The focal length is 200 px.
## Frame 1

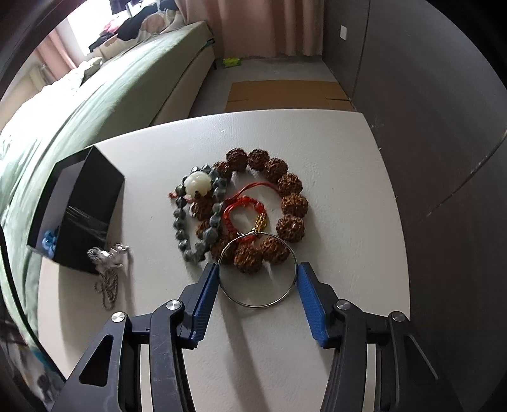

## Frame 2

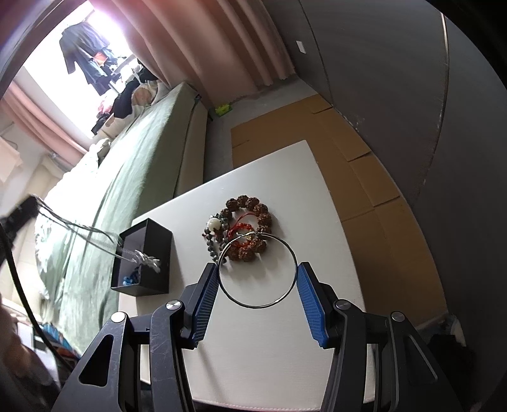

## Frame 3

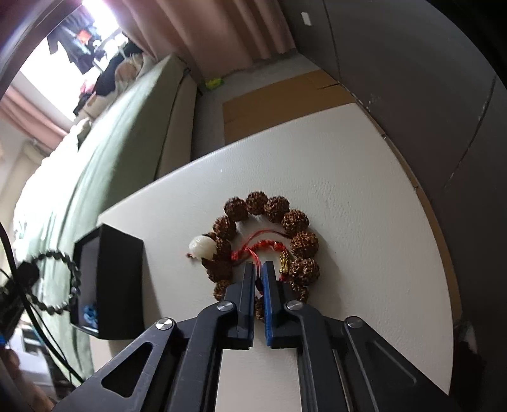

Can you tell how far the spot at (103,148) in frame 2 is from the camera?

121.8 centimeters.

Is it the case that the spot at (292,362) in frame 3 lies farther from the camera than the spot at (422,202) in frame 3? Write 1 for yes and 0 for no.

0

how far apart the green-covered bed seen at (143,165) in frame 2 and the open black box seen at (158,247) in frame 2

45.1 centimeters.

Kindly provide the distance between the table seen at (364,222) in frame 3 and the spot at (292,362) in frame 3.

10.7 centimeters.

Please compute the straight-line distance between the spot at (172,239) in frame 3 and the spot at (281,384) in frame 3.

16.2 centimeters.

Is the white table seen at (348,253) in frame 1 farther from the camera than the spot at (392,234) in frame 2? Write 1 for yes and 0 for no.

0

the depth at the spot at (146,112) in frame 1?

44.4 centimeters.

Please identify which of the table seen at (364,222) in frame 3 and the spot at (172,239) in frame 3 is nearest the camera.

The table seen at (364,222) in frame 3.

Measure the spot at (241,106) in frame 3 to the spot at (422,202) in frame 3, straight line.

98.8 centimeters.

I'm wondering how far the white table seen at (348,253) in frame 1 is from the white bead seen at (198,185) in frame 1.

11.1 centimeters.

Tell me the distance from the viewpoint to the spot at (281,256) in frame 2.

22.1 centimeters.

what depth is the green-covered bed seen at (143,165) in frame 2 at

58.8 centimeters.

